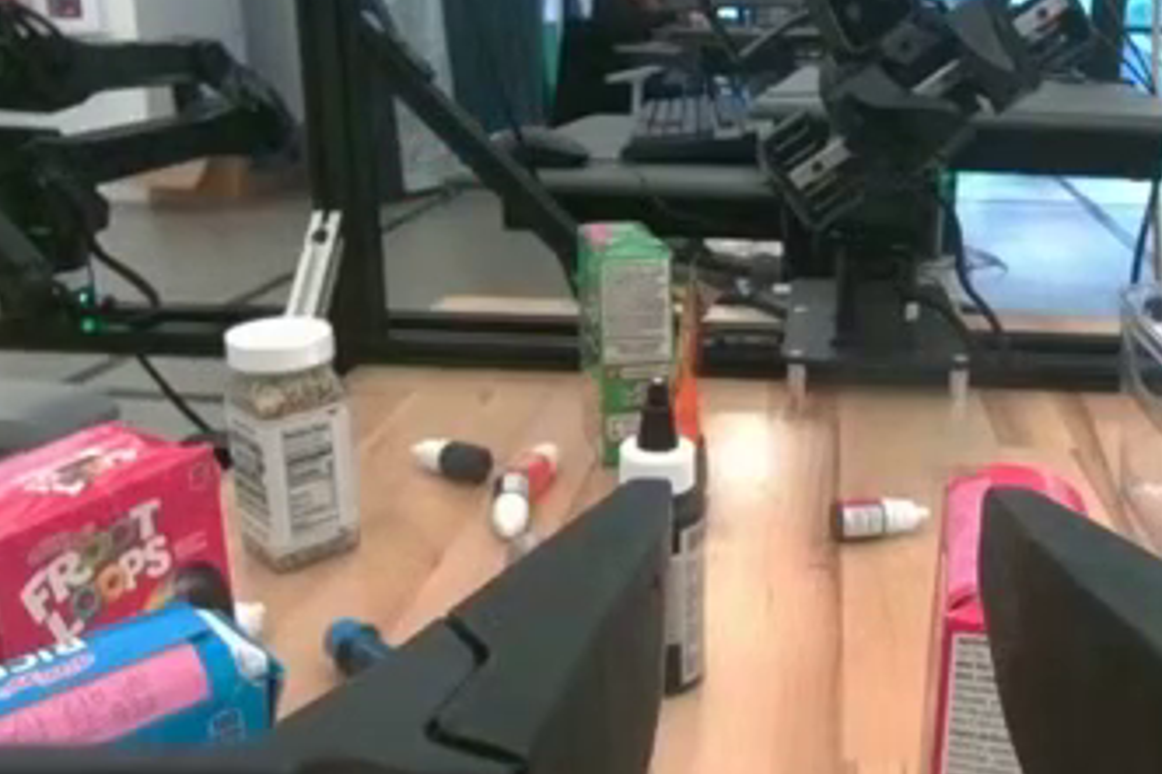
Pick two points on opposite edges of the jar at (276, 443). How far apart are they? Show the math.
Physical size ≈ 5.0 cm
Edges: (232, 447), (351, 437)
Size in pixels = √((351 − 232)² + (447 − 437)²) = 119 px
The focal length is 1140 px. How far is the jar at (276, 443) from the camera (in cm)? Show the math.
Distance from the camera = focal length × physical size / size in pixels = 1140 × 5.0 / 119 = 47.9 cm
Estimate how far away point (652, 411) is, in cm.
41.0
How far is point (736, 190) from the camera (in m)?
1.171
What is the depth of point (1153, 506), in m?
0.588
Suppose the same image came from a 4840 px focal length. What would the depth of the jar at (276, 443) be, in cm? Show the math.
Distance from the camera = focal length × physical size / size in pixels = 4840 × 5.0 / 119 = 203.4 cm
